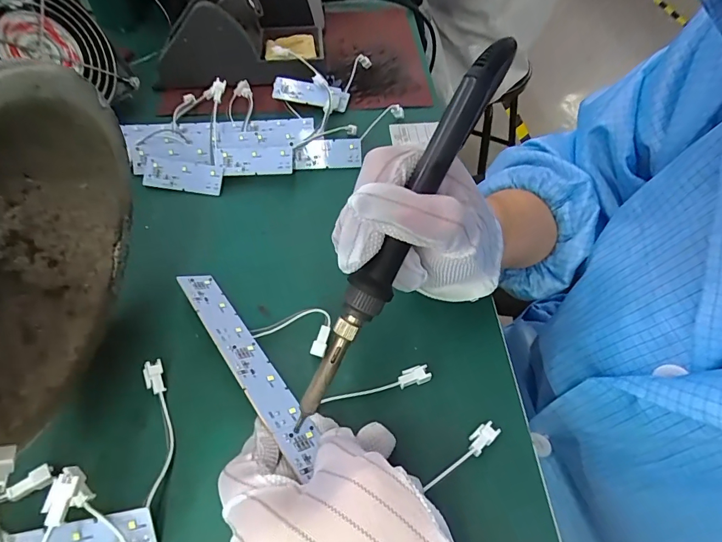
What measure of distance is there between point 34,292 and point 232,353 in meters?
0.12

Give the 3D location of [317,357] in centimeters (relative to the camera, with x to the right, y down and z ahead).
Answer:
(-2.6, 5.3, 25.8)

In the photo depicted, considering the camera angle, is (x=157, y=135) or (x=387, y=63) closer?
(x=157, y=135)

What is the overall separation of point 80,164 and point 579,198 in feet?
1.02

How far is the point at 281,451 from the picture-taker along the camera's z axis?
0.673ft

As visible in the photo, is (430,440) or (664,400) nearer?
(664,400)

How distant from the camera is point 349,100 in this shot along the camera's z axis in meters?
0.43

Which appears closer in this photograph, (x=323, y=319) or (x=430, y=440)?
(x=430, y=440)

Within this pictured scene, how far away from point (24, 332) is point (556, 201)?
1.134ft

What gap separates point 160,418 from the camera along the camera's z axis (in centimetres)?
23.9

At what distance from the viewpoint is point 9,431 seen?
19.7 centimetres

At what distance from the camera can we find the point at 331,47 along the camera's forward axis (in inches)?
19.41

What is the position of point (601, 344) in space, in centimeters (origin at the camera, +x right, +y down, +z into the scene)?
(14.0, 4.3, 24.5)

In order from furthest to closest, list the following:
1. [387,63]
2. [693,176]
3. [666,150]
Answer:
[387,63], [666,150], [693,176]

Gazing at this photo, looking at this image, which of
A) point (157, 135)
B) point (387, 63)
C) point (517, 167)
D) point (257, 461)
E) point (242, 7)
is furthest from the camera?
point (387, 63)

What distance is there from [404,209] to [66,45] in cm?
38.4

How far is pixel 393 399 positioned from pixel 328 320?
6.2 cm

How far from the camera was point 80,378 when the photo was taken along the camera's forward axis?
0.790 ft

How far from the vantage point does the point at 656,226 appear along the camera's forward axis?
23.2 cm

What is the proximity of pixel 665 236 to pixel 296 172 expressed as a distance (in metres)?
0.27

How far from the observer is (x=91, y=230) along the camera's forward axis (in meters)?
0.26

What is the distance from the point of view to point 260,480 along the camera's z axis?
0.562 ft

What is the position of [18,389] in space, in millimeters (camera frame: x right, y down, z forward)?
(-176, 61, 217)
